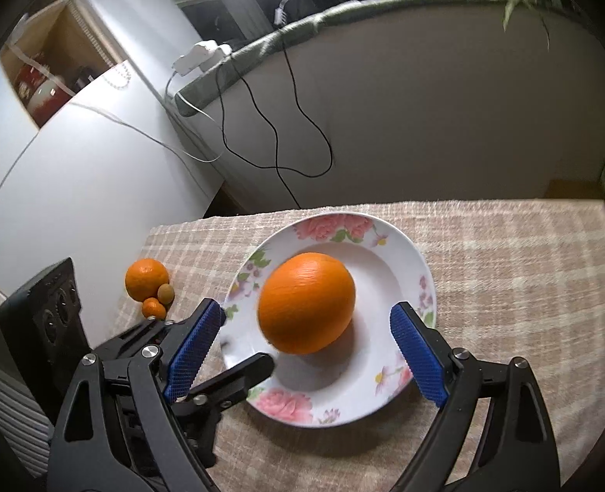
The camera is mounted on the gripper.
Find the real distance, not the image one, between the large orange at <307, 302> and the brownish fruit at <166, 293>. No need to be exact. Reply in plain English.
distance from the large orange at <307, 302> to the brownish fruit at <166, 293> is roughly 26 cm
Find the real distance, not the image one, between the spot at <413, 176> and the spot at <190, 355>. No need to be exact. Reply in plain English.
distance from the spot at <413, 176> to the spot at <190, 355> is roughly 57 cm
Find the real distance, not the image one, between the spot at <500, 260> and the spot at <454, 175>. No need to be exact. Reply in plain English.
distance from the spot at <500, 260> to the spot at <454, 175> is roughly 40 cm
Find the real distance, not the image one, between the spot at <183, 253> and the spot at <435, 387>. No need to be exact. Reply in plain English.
distance from the spot at <183, 253> to the spot at <435, 387> is roughly 38 cm
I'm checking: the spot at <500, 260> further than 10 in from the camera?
no
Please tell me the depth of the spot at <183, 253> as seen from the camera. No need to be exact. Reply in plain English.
The spot at <183, 253> is at a depth of 36 cm.
